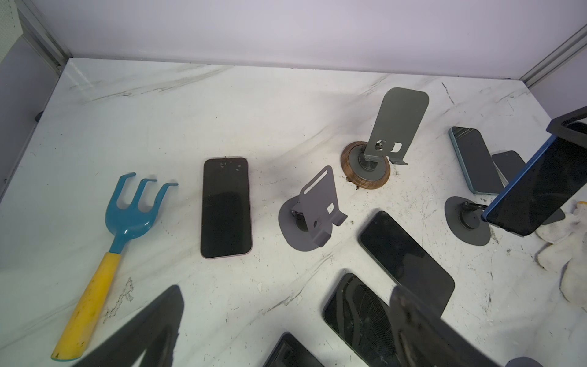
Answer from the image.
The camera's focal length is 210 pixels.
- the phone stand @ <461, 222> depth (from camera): 0.362 metres
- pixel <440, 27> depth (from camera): 0.465 metres
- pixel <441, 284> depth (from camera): 0.309 metres
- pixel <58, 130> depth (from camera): 0.335 metres
